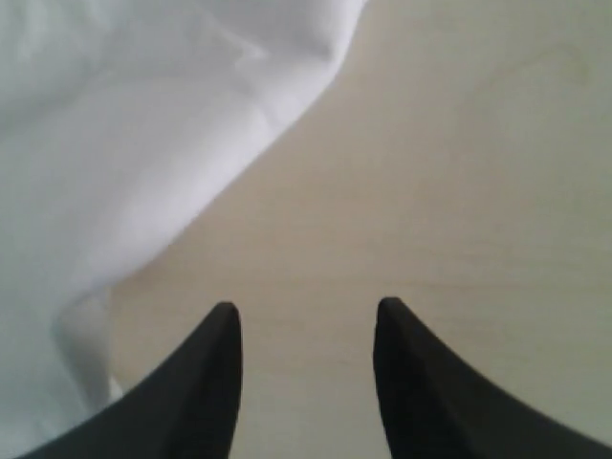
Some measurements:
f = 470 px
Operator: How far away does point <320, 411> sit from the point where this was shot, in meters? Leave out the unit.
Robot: 0.189
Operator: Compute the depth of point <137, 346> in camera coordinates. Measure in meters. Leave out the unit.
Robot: 0.196
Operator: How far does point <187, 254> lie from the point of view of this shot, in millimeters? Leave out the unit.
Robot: 176
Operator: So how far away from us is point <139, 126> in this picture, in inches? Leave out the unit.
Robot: 6.1
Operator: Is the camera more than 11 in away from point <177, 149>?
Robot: No
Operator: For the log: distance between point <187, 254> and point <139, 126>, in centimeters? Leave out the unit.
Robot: 5.0
